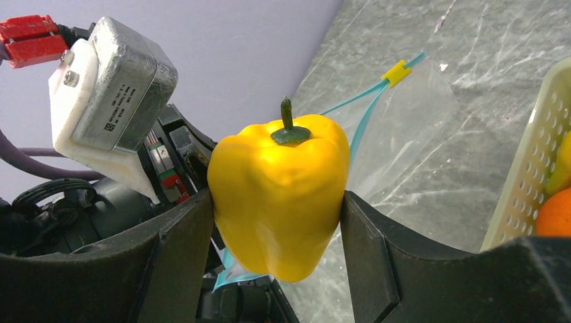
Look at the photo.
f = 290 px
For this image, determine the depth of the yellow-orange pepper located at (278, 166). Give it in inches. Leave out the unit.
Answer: 4.9
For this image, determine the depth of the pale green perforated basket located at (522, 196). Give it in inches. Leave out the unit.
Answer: 9.2
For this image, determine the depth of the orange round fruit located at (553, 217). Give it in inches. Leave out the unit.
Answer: 8.3
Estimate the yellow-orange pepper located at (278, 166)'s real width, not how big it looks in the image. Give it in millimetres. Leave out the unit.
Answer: 66
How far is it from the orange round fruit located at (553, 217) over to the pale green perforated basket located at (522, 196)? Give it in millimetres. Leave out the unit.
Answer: 25
